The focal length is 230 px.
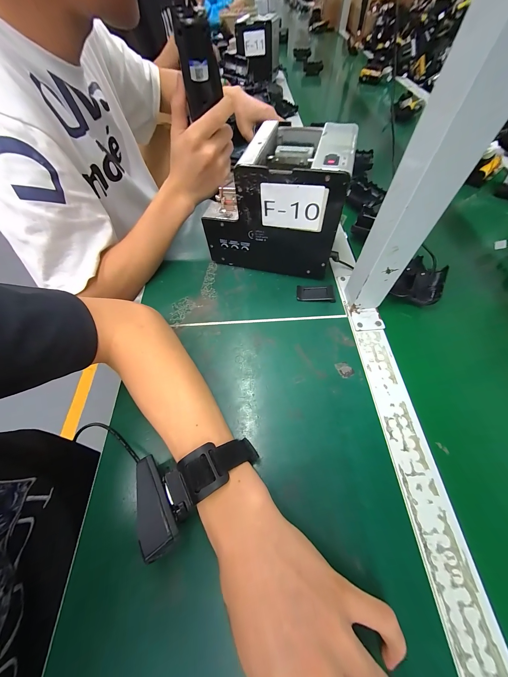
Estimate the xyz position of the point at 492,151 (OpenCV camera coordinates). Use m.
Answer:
(0.468, -0.366, 0.452)

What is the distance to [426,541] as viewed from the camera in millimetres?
198

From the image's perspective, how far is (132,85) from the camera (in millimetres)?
457

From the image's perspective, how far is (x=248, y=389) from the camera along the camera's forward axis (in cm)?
27.4

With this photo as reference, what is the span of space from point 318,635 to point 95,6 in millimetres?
580

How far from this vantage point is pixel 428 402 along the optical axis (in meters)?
0.616

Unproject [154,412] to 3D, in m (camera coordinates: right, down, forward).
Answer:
(-0.095, 0.070, 0.219)

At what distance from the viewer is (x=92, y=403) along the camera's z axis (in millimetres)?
946

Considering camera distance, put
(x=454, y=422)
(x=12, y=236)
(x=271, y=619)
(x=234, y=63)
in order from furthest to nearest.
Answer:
(x=234, y=63)
(x=454, y=422)
(x=12, y=236)
(x=271, y=619)

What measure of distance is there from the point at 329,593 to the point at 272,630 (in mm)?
42

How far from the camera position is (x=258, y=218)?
29.1 centimetres

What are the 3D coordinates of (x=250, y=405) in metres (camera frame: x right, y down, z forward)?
(-0.004, 0.077, 0.264)

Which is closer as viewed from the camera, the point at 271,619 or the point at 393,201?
the point at 271,619

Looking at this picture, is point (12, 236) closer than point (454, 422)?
Yes

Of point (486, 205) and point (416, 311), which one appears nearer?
point (486, 205)

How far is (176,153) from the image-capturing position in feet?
1.020

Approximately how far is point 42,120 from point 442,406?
2.943 ft

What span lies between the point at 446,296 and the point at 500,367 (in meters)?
0.195

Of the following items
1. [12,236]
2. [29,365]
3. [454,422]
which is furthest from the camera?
[454,422]

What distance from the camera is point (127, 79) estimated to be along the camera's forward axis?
44.6cm

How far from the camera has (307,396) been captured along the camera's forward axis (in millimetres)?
267

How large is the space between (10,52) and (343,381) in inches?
20.20

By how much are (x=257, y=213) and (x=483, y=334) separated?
612mm
